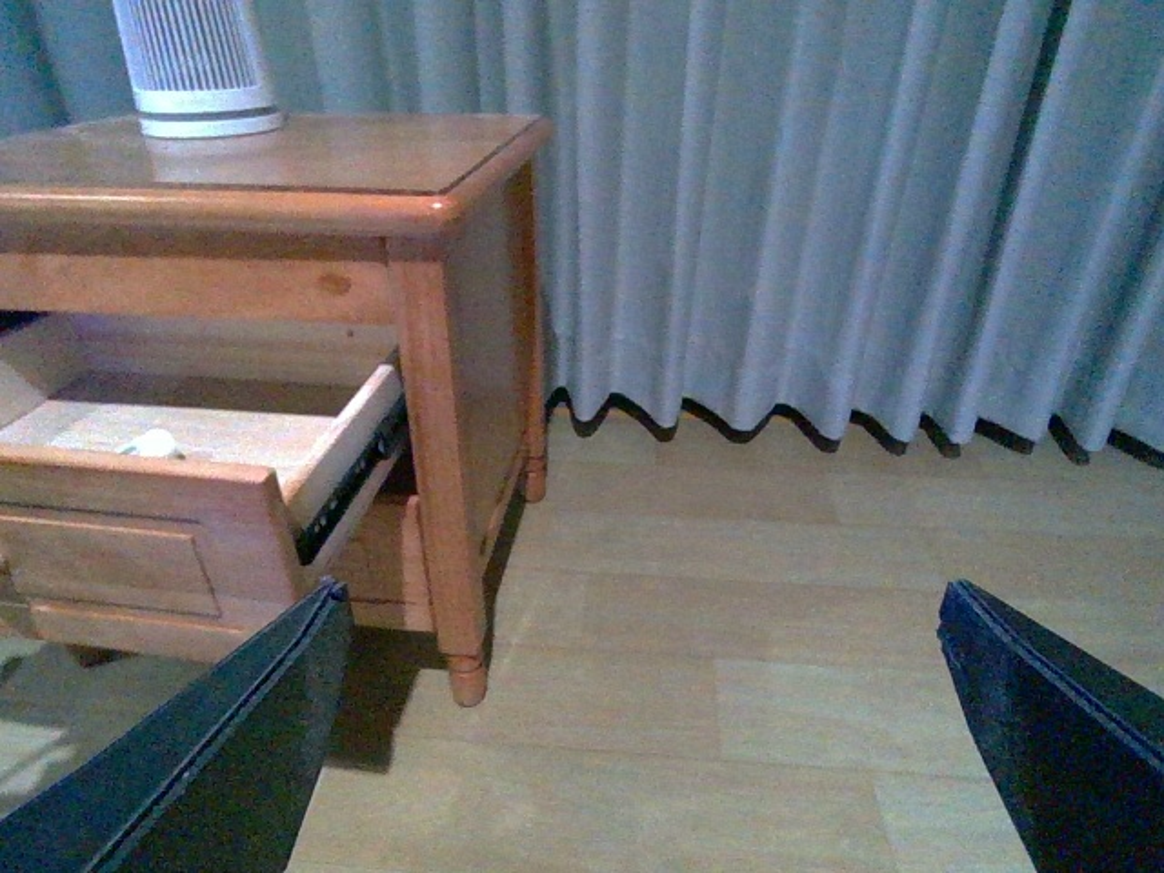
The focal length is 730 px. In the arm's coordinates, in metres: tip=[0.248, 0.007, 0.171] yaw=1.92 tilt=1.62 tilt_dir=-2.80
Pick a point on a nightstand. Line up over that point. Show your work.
Nightstand: pixel (439, 202)
Where the gripper would land: below the picture
Error right in the picture ≈ -0.095 m
Error up in the picture ≈ 0.373 m
Picture right, in the arm's axes = (cos(yaw), sin(yaw)) = (cos(1.92), sin(1.92)) = (-0.342, 0.940)
Picture up, in the arm's axes = (-sin(yaw), cos(yaw)) = (-0.940, -0.342)
Move = error right × picture right + error up × picture up = -0.095 × (-0.342, 0.940) + 0.373 × (-0.940, -0.342) = (-0.318, -0.217) m
Goal = tip + move = (0.248, 0.007) + (-0.318, -0.217) = (-0.070, -0.210) m
Distance to move = √((-0.318)² + (-0.217)²) = 0.385 m
Already lined up (within 0.02 m)? 0.385 ≥ 0.02, so no
